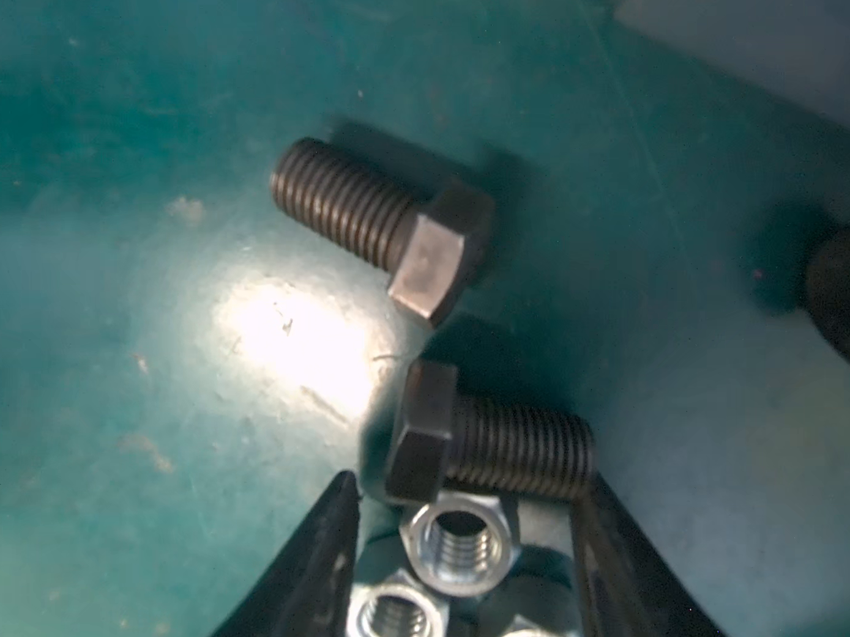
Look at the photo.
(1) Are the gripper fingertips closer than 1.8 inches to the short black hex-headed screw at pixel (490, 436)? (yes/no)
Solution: yes
